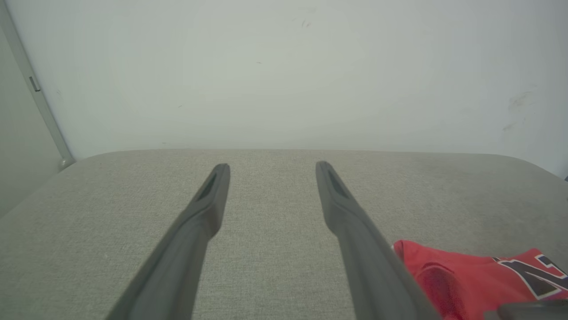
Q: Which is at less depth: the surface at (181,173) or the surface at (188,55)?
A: The surface at (181,173)
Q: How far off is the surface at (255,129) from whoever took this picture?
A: 64.1 centimeters
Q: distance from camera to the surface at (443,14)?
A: 53.5 centimeters
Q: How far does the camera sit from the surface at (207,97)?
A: 58.7 centimeters
